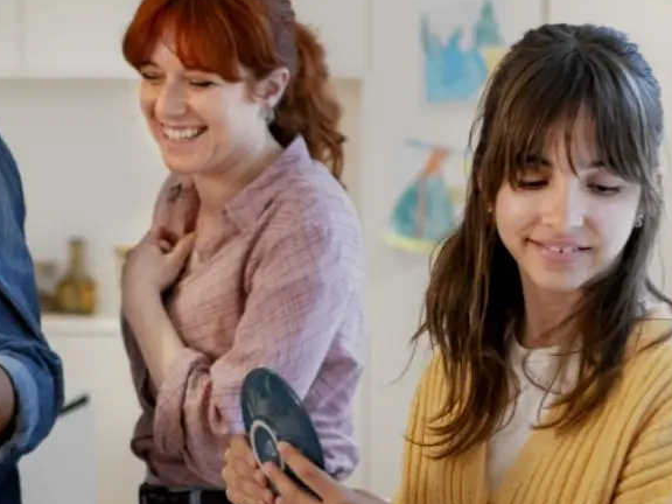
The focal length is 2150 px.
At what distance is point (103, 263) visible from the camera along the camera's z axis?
15.1 ft

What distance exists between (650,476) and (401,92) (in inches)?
114

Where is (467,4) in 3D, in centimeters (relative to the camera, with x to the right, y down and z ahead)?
(26, -49, 432)

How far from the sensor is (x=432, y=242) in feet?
14.3

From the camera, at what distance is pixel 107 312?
15.0 ft

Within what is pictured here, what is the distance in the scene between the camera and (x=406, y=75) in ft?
14.3

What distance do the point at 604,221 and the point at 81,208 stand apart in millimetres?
3132

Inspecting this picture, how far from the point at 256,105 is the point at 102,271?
88.3 inches

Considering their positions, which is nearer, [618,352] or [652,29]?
[618,352]

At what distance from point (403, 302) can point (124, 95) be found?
2.48 feet

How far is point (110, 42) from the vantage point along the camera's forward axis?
14.7ft

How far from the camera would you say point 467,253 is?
5.52 ft

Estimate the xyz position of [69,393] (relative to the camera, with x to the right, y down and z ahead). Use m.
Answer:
(-0.44, 0.24, 3.56)

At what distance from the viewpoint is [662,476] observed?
152 centimetres

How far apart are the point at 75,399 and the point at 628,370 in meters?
1.97

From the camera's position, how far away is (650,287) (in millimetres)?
1632

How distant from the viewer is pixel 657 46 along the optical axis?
4.28 metres

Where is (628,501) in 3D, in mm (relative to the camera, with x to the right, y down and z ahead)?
(207, 177, 1529)

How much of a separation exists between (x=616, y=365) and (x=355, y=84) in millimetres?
2891
